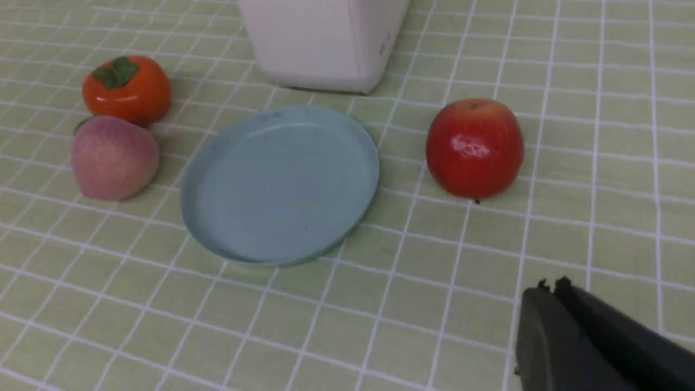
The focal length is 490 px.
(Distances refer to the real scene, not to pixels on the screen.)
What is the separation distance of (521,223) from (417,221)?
0.087 metres

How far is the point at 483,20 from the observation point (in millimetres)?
591

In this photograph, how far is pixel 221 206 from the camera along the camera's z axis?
1.537ft

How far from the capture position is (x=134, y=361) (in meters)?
0.391

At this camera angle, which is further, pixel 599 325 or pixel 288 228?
pixel 288 228

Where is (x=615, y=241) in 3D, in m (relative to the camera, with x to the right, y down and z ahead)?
(0.209, 0.036, 0.384)

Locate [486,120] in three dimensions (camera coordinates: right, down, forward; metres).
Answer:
(0.107, -0.058, 0.380)

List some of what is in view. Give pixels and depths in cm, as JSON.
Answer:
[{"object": "red apple", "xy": [475, 148], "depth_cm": 37.6}]

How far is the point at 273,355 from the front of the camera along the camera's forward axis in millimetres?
375

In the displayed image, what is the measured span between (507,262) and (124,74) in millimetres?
433

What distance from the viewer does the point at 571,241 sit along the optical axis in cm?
39.1

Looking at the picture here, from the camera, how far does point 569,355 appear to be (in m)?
0.085

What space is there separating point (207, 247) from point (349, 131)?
177 millimetres

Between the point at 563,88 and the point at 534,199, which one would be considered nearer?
the point at 534,199

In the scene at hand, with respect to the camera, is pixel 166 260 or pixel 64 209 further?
pixel 64 209

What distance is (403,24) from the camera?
24.13 inches

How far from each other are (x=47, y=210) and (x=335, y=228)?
0.309 m

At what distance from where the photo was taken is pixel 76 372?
394 millimetres
